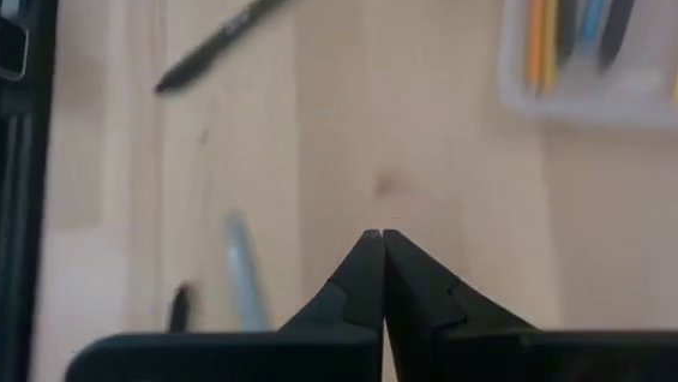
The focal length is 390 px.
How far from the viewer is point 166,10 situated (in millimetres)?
282

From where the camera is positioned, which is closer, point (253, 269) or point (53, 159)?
point (253, 269)

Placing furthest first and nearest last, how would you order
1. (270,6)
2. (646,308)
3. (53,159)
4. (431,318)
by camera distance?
1. (53,159)
2. (270,6)
3. (646,308)
4. (431,318)

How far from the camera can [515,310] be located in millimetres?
208

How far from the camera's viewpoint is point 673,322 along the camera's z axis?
0.191 metres

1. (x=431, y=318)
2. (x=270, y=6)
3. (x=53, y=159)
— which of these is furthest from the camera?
(x=53, y=159)

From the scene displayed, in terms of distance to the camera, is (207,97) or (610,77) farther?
(207,97)

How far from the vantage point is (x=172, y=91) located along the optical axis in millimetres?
272

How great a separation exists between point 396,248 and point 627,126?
0.188 m

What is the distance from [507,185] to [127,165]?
248mm

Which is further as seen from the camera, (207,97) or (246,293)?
(207,97)

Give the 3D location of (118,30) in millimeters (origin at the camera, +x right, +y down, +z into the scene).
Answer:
(-163, -118, 289)

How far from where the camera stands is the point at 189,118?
0.267 metres

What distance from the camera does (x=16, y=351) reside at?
0.904 ft

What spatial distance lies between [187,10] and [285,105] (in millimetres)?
106

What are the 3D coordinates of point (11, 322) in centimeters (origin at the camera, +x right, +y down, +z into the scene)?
(-22.8, 9.1, 28.0)

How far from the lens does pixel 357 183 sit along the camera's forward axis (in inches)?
9.28

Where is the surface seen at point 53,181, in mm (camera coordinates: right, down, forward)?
(-206, -7, 287)

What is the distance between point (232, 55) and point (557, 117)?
20.8 cm

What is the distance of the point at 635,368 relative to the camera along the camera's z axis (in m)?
0.034

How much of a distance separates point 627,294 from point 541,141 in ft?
0.300

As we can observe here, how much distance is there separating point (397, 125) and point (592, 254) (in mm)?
128

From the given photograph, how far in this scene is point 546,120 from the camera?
0.214 meters
